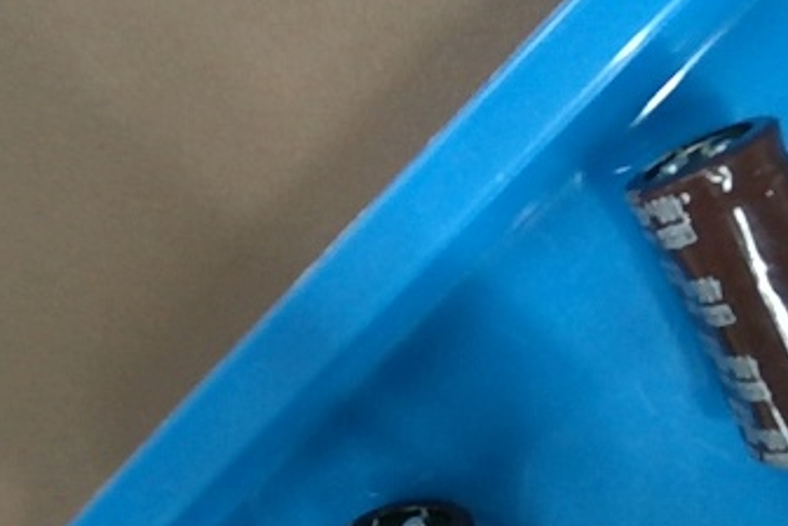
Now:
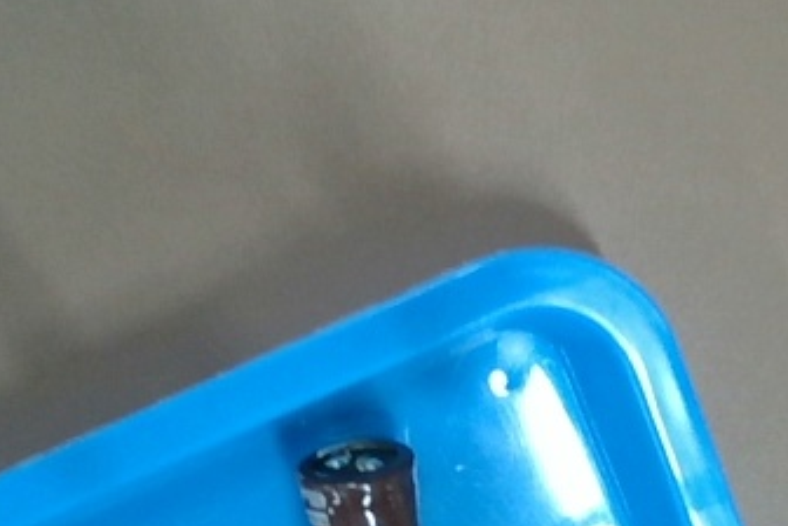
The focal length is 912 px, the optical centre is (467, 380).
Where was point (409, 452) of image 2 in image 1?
[767, 118]
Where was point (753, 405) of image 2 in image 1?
out of view
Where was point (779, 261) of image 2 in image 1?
out of view
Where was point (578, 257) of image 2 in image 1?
out of view
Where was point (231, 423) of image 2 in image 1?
[527, 133]
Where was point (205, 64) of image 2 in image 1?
out of view
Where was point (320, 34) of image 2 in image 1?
out of view
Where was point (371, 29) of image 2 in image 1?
out of view
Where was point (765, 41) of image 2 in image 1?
out of view
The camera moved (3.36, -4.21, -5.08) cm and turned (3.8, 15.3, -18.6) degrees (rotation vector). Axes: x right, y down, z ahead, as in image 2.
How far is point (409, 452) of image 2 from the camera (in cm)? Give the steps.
In image 1: (767, 118)
Lens distortion: small
Without the rotation = (767, 118) rotated by (-3.8, -15.3, 18.6) degrees = (568, 258)
Shift in y = 258 - 452 = -194 px
Pixels from centre = 258 - 380 = -122 px
Depth = (focal length * move down - pixels from centre * move ahead) / shift = (912 * (-4.21) - (-122) * (-5.08)) / (-194) = (-3839.52 - 619.76) / (-194) = -4459.28 / (-194) = 23.0 cm
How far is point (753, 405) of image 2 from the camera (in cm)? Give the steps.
In image 1: out of view, so can't triangulate
Depth: about 25.4 cm
